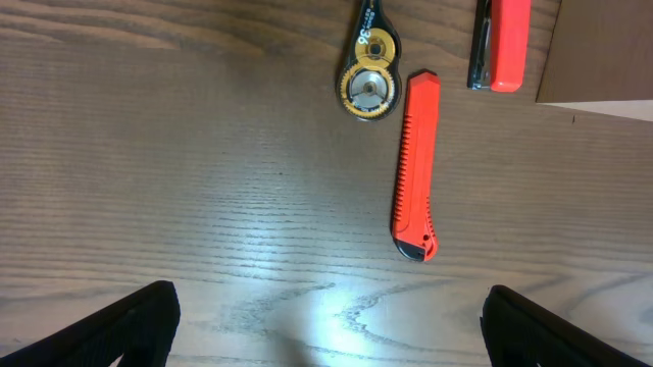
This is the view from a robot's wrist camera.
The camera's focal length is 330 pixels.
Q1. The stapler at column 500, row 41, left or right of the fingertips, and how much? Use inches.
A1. right: 4.5 inches

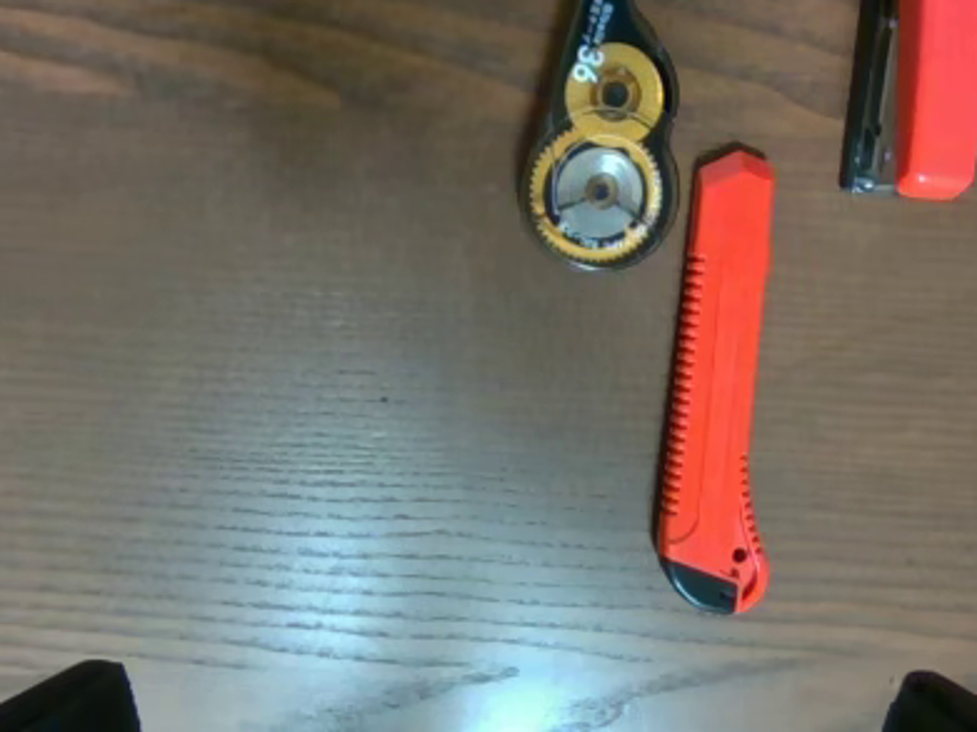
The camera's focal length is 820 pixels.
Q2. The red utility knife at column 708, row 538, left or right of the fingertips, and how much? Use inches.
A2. right: 2.6 inches

